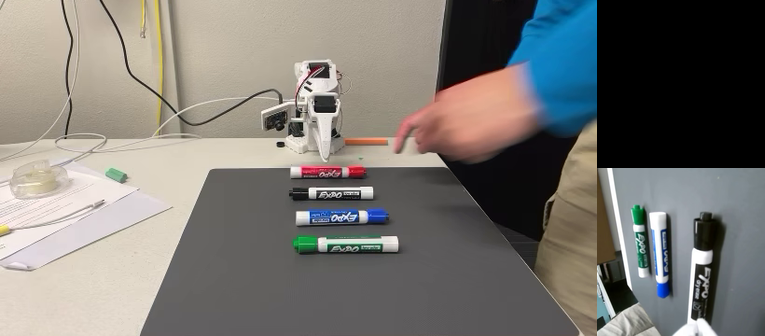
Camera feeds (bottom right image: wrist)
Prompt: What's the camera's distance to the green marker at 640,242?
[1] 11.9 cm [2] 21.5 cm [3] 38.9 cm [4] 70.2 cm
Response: [2] 21.5 cm

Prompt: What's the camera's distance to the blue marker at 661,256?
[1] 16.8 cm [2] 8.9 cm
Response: [1] 16.8 cm

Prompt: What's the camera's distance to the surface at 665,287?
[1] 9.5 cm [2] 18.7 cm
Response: [2] 18.7 cm

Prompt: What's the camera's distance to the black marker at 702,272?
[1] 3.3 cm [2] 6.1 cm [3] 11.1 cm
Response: [3] 11.1 cm

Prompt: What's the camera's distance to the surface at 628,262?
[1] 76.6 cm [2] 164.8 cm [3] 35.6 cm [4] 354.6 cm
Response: [3] 35.6 cm

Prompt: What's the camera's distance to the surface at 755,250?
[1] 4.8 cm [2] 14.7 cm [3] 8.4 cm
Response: [3] 8.4 cm

